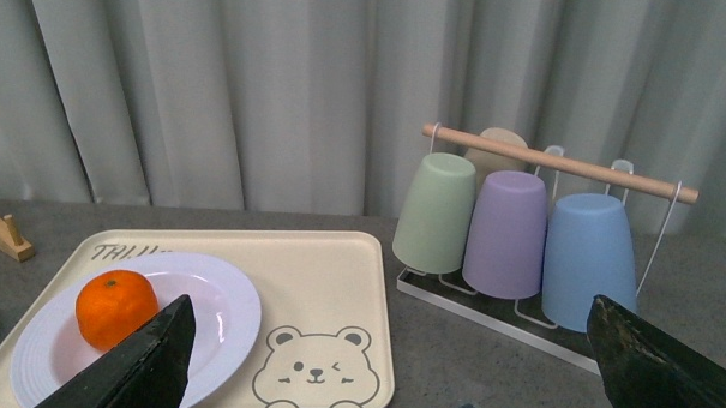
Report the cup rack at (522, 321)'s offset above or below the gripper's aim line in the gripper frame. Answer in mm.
It's 284 mm down in the gripper's frame.
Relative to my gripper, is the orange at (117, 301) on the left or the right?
I'm going with left.
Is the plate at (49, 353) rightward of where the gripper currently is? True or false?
false
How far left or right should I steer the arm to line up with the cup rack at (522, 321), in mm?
My estimate is 176 mm right.
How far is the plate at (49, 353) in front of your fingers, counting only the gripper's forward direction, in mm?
223 mm more.
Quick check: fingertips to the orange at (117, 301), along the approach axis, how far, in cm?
Something like 25.0 cm.
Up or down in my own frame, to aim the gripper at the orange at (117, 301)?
Go down.
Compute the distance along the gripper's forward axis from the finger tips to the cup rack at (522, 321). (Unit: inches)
11.3 in.
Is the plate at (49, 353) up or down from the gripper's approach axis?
Go down.
